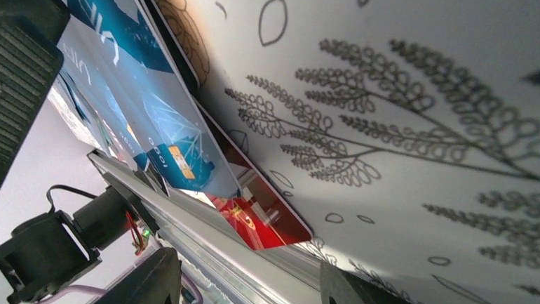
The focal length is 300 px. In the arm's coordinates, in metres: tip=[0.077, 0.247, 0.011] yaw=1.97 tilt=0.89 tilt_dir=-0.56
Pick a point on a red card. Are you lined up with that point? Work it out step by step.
Red card: pixel (264, 219)
Going straight down, the gripper lands at: (264, 241)
Error right in the picture ≈ 0.000 m
Error up in the picture ≈ 0.014 m
Picture right, in the arm's axes = (cos(yaw), sin(yaw)) = (cos(1.97), sin(1.97)) = (-0.389, 0.921)
Picture up, in the arm's axes = (-sin(yaw), cos(yaw)) = (-0.921, -0.389)
Move = error right × picture right + error up × picture up = 0.000 × (-0.389, 0.921) + 0.014 × (-0.921, -0.389) = (-0.013, -0.005) m
Goal = tip + move = (0.077, 0.247) + (-0.013, -0.005) = (0.064, 0.242) m
Distance to move = √((-0.013)² + (-0.005)²) = 0.014 m
Lined up (within 0.02 m)? 0.014 < 0.02, so yes
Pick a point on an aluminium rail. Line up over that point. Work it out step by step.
Aluminium rail: pixel (233, 254)
Going straight down, the gripper lands at: (264, 241)
Error right in the picture ≈ -0.019 m
Error up in the picture ≈ -0.051 m
Picture right, in the arm's axes = (cos(yaw), sin(yaw)) = (cos(1.97), sin(1.97)) = (-0.389, 0.921)
Picture up, in the arm's axes = (-sin(yaw), cos(yaw)) = (-0.921, -0.389)
Move = error right × picture right + error up × picture up = -0.019 × (-0.389, 0.921) + (-0.051) × (-0.921, -0.389) = (0.054, 0.002) m
Goal = tip + move = (0.077, 0.247) + (0.054, 0.002) = (0.131, 0.249) m
Distance to move = √(0.054² + 0.002²) = 0.054 m
Lined up already (within 0.02 m)? 0.054 ≥ 0.02, so no
